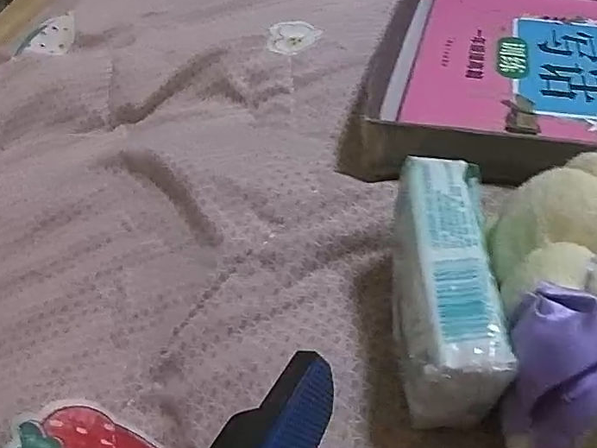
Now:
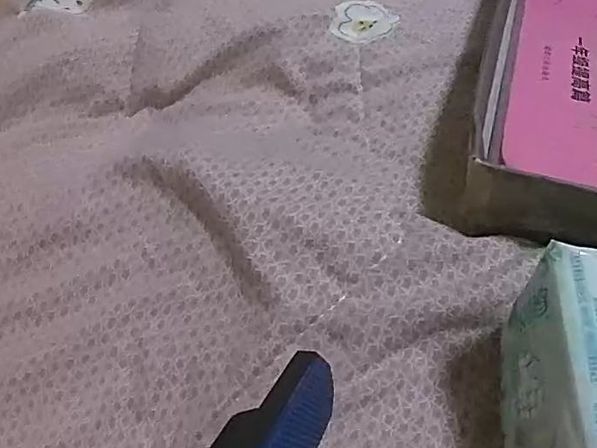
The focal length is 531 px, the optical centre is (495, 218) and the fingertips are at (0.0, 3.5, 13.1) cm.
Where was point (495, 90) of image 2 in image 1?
[396, 74]
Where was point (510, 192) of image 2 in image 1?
[398, 141]
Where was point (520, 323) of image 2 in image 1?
[395, 227]
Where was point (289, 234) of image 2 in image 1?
[231, 191]
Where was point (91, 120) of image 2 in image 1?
[78, 135]
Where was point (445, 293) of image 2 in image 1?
[348, 222]
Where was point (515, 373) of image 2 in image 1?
[394, 266]
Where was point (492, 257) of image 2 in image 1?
[387, 195]
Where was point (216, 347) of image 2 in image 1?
[177, 283]
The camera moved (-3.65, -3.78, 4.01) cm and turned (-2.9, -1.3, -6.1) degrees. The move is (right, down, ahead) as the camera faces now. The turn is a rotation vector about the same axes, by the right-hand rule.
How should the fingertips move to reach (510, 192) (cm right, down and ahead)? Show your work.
Match in image 1: (398, 141)
Lens distortion: small
Without the rotation = (398, 141) rotated by (2.9, 1.3, 6.1) degrees = (420, 104)
Shift in x = 420 - 510 = -90 px
Pixels from centre = 420 - 495 = -75 px
Depth = (focal length · move right - pixels from centre · move ahead) / shift = (531 · (-3.65) - (-75) · 4.01) / (-90) = (-1938.15 - (-300.75)) / (-90) = -1637.4 / (-90) = 18.2 cm
Right of the camera = (x - centre x) · depth / focal length = (510 - 495) · 18.2 / 531 = 0.5 cm
Down from the camera = (y - centre y) · depth / focal length = (192 - 218) · 18.2 / 531 = -0.9 cm
Offset = (right, down, depth) - fingertips = (0.5, -0.9, 18.2) - (0.0, 3.5, 13.1) = (0.5, -4.4, 5.1) cm
Is that point where the fingertips would close? no
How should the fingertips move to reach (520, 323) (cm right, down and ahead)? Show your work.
Match in image 1: (395, 227)
Lens distortion: small
Without the rotation = (395, 227) rotated by (2.9, 1.3, 6.1) degrees = (408, 190)
Shift in y = 190 - 323 = -133 px
Pixels from centre = 190 - 218 = -28 px
Depth = (focal length · move down - pixels from centre · move ahead) / shift = (531 · (-3.78) - (-28) · 4.01) / (-133) = (-2007.18 - (-112.28)) / (-133) = -1894.9 / (-133) = 14.2 cm
Right of the camera = (x - centre x) · depth / focal length = (520 - 495) · 14.2 / 531 = 0.7 cm
Down from the camera = (y - centre y) · depth / focal length = (323 - 218) · 14.2 / 531 = 2.8 cm
Offset = (right, down, depth) - fingertips = (0.7, 2.8, 14.2) - (0.0, 3.5, 13.1) = (0.7, -0.7, 1.1) cm
Is that point where the fingertips would close? maybe
